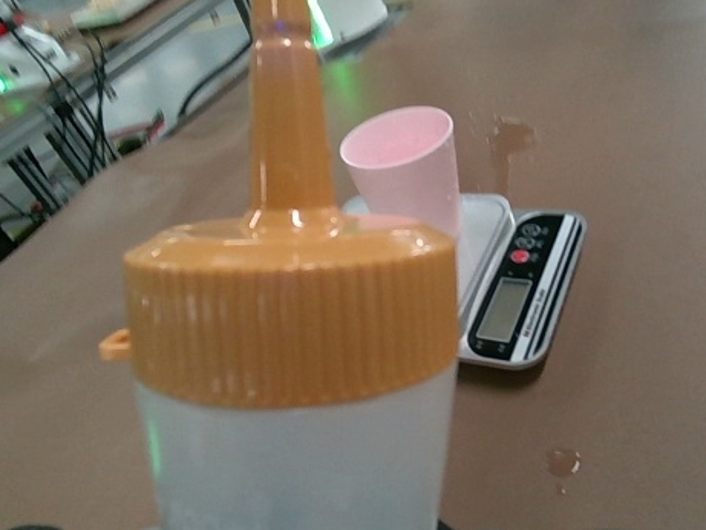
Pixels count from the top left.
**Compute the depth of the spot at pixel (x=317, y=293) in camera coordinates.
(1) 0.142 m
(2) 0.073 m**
2

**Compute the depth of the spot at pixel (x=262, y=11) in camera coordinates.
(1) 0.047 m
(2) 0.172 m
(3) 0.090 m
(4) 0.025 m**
3

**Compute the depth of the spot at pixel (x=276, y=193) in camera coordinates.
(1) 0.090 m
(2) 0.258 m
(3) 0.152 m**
1

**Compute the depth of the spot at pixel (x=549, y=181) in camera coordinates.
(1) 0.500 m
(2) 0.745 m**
1

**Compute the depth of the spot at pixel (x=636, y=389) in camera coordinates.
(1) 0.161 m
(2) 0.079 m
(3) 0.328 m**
3

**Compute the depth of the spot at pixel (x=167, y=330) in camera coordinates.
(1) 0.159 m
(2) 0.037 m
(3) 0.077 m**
3

